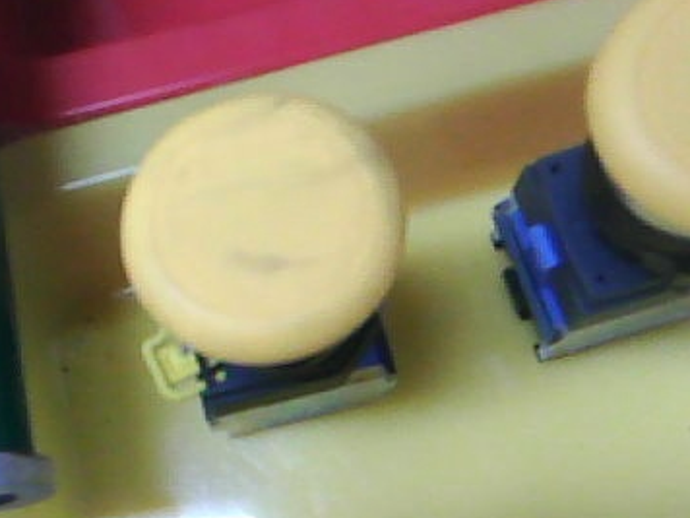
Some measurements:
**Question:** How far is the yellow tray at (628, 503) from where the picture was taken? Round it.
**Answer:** About 19 cm.

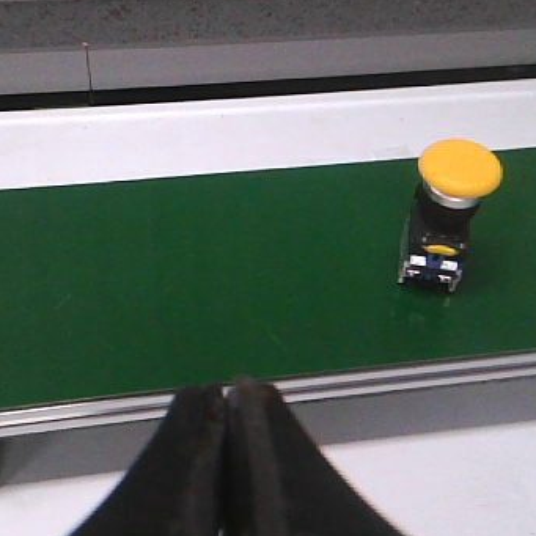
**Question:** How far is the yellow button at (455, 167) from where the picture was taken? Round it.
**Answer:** About 36 cm.

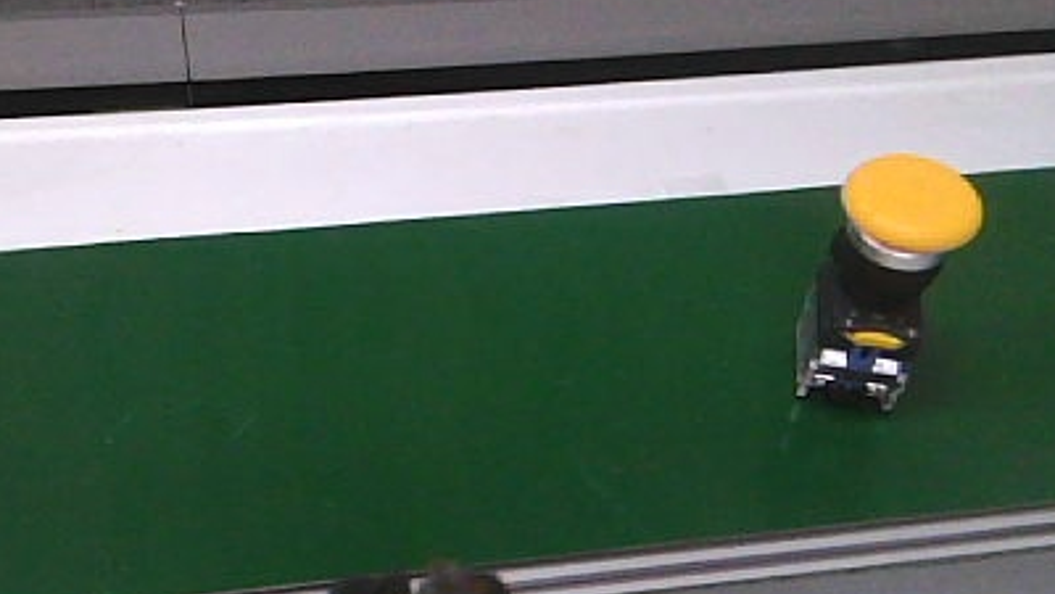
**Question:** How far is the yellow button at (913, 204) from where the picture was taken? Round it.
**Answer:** About 37 cm.

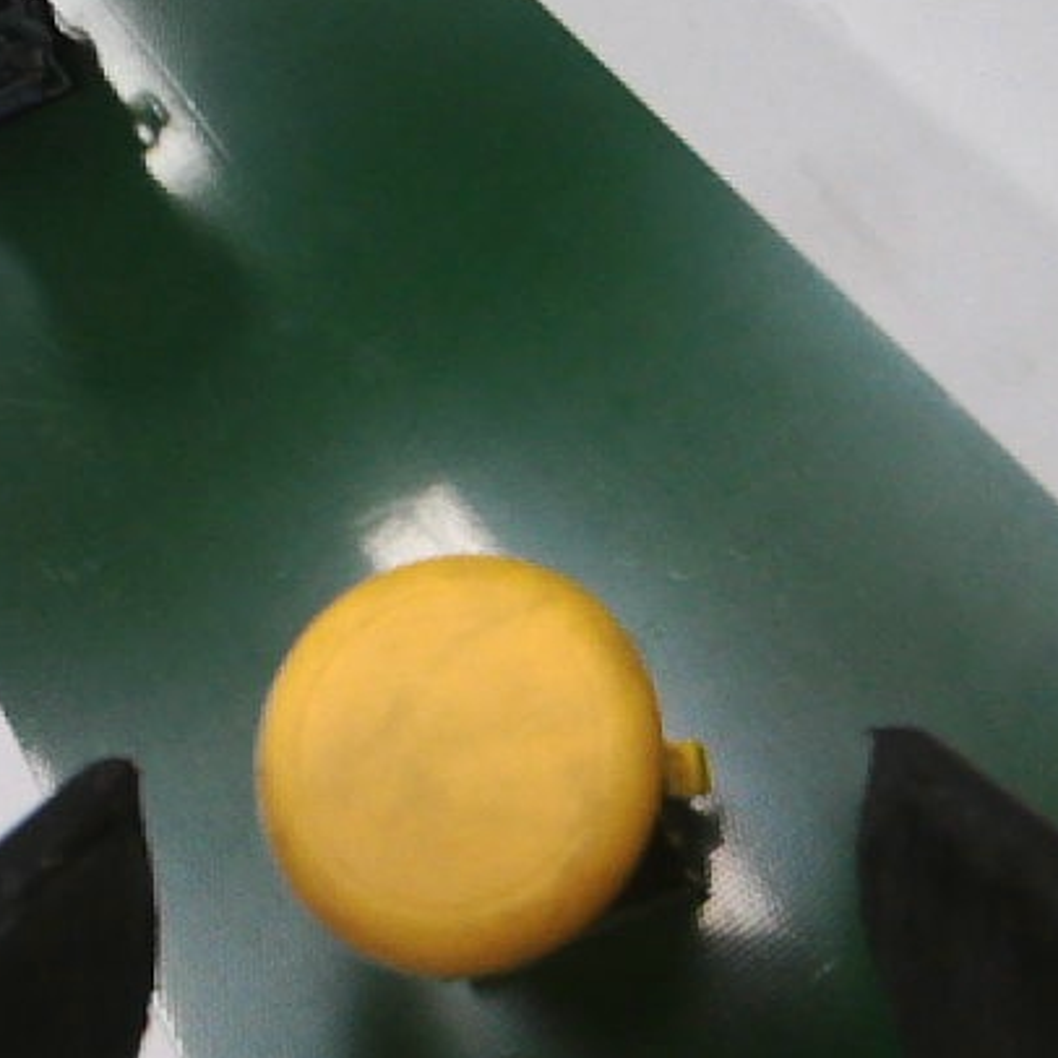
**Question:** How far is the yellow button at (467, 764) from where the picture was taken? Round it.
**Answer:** About 12 cm.

